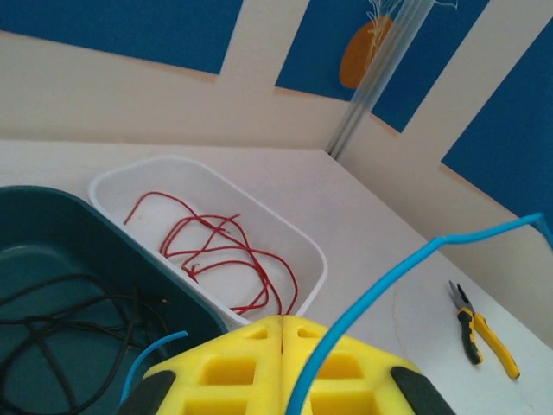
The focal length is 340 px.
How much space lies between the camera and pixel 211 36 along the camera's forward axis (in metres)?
0.51

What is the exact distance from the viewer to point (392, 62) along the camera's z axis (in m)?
0.76

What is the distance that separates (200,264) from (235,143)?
0.35 meters

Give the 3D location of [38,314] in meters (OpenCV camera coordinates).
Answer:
(-0.193, 0.087, 0.272)

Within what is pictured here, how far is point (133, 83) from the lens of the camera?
482 mm

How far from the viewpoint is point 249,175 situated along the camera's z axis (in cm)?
59.9

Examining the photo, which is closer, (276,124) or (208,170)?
(208,170)

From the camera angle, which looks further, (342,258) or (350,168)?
(350,168)

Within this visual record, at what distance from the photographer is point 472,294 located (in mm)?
586

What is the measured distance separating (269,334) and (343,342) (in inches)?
0.68

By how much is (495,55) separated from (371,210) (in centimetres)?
36.9

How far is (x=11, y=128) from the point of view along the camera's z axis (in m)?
0.43

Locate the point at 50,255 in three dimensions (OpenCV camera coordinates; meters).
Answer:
(-0.212, 0.045, 0.315)

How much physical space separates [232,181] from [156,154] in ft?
0.41

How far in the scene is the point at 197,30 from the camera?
487 millimetres

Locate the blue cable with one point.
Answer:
(484, 234)

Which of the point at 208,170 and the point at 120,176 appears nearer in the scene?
the point at 120,176

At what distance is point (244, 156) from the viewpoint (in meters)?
0.65
